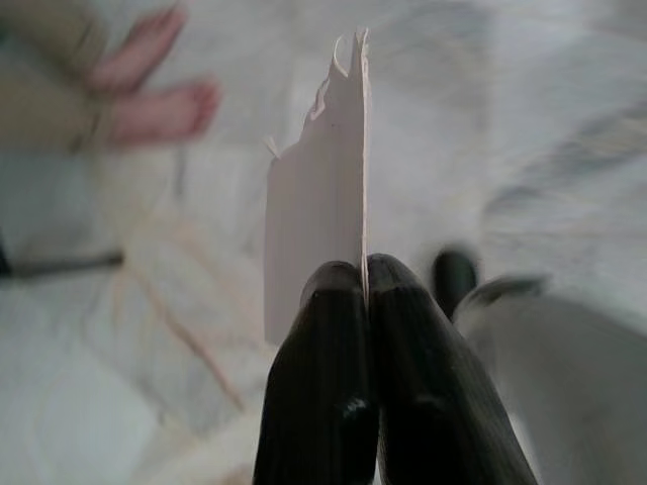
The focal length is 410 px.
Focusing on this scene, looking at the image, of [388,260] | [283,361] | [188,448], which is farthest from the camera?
[188,448]

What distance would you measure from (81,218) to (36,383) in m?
0.36

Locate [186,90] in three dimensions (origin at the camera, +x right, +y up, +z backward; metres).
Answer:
(-0.263, 0.284, -0.762)

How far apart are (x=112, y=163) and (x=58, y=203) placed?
158mm

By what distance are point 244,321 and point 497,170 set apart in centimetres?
49.1

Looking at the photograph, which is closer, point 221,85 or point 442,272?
point 442,272

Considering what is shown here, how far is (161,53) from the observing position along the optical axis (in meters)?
0.79

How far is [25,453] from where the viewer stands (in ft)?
2.85

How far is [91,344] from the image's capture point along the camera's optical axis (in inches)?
32.48

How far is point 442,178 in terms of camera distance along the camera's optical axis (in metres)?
0.65

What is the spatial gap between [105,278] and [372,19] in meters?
0.71

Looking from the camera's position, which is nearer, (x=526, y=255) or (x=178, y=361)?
(x=526, y=255)

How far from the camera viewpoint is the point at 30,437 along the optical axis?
2.835ft

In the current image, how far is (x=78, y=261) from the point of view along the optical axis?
0.85m

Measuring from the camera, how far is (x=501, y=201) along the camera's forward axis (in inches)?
24.77

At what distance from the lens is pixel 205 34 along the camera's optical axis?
789mm

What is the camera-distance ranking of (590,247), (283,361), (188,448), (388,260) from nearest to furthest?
1. (283,361)
2. (388,260)
3. (590,247)
4. (188,448)

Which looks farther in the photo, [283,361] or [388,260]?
[388,260]

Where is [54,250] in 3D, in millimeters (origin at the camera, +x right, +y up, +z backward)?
(-581, -18, -865)

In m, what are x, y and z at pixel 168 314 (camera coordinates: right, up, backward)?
(-0.298, -0.137, -0.767)

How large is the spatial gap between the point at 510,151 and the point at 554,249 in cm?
16.4

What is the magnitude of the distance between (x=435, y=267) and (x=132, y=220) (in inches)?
23.33

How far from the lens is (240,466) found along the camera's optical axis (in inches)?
28.28
